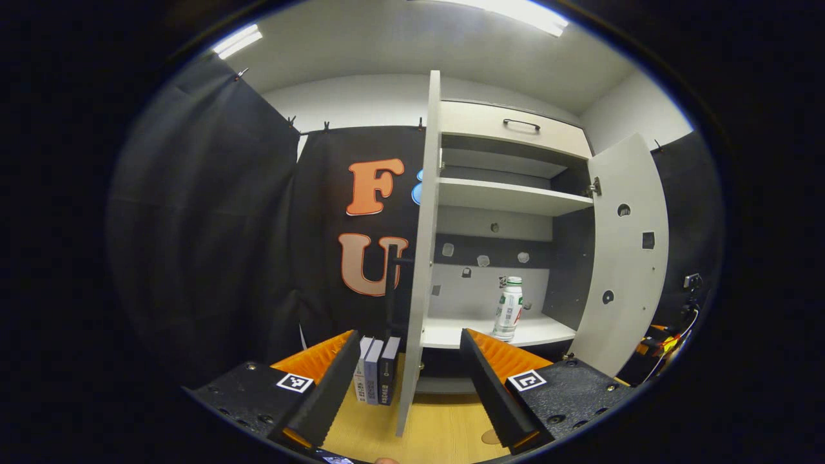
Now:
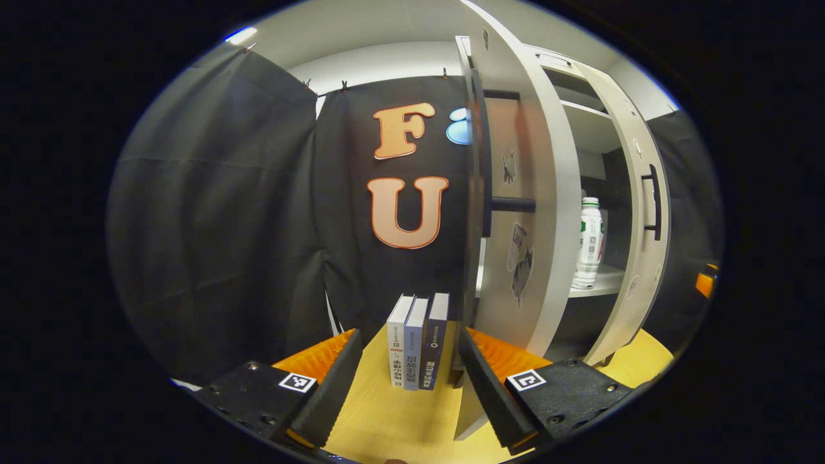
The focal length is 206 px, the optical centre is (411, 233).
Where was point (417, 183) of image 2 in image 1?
[382, 241]
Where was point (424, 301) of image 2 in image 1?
[380, 342]
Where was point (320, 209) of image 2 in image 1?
[296, 253]
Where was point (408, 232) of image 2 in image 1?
[372, 283]
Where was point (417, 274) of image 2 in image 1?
[377, 317]
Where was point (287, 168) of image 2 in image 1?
[269, 215]
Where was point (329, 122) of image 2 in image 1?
[308, 167]
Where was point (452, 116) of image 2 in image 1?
[419, 176]
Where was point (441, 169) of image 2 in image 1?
[403, 230]
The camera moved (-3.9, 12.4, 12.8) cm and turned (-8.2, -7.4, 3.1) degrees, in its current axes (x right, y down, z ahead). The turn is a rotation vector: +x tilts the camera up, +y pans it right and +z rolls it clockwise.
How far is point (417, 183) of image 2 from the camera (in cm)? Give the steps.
Match in image 1: (382, 241)
Lens distortion: too large to triangulate
Depth: about 78.1 cm
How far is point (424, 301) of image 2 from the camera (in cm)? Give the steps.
Match in image 1: (380, 342)
Lens distortion: too large to triangulate
Depth: about 49.2 cm
